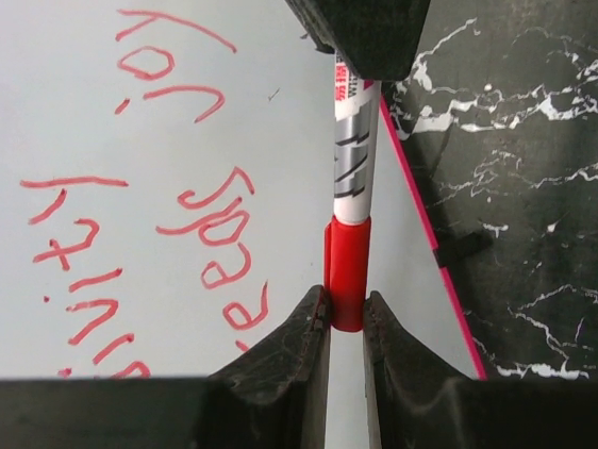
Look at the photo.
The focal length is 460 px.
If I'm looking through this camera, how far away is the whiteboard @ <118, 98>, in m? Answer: ~0.242 metres
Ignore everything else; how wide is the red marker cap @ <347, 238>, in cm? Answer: ~1.2 centimetres
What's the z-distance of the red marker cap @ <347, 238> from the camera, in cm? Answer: ~12.4 centimetres
